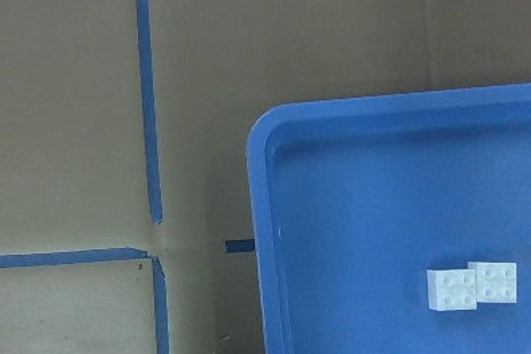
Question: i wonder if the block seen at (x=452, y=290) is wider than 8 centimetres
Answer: no

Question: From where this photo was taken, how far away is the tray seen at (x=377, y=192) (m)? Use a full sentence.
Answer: From where the picture was taken, the tray seen at (x=377, y=192) is about 0.514 metres away.

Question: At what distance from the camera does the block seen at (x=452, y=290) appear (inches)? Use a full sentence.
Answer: The z-distance from the camera to the block seen at (x=452, y=290) is 19.4 inches.

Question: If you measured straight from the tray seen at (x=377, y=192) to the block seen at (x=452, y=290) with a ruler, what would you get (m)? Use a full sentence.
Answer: The 3D distance between the tray seen at (x=377, y=192) and the block seen at (x=452, y=290) comes to 0.098 metres.

